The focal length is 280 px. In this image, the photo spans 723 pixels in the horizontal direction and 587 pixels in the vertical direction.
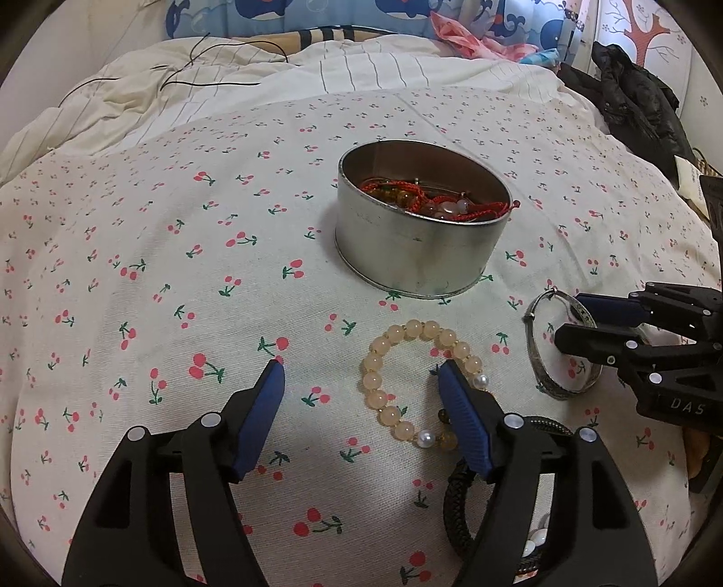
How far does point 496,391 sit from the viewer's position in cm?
11.0

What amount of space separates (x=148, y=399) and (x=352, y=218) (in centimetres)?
13.5

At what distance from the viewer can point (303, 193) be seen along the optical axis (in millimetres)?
188

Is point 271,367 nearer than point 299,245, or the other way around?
point 271,367

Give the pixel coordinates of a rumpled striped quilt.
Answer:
[180,90]

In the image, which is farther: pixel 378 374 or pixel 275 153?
pixel 275 153

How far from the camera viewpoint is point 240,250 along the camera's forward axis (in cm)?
14.9

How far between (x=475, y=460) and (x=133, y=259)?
8.34 inches

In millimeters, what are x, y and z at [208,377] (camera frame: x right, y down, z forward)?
(-69, 38, 110)

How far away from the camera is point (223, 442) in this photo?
2.58 inches

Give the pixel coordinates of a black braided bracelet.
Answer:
(454, 505)

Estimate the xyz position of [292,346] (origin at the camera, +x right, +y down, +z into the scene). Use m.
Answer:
(-0.030, 0.023, 0.121)

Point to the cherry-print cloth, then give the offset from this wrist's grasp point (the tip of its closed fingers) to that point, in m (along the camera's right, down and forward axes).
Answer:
(158,280), offset (-0.120, -0.043, 0.004)

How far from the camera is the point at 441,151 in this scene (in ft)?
0.542

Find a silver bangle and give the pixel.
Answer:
(537,316)

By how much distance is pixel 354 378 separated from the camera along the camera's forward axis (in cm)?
11.3

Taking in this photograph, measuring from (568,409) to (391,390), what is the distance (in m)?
0.095

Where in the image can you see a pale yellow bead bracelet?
[379, 345]

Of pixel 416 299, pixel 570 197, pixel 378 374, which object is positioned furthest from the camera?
pixel 570 197

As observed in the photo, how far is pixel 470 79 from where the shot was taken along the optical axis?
18.28 inches

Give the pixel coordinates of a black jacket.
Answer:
(641, 99)

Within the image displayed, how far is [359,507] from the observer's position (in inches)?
3.23

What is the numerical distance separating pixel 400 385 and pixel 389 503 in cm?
5.0
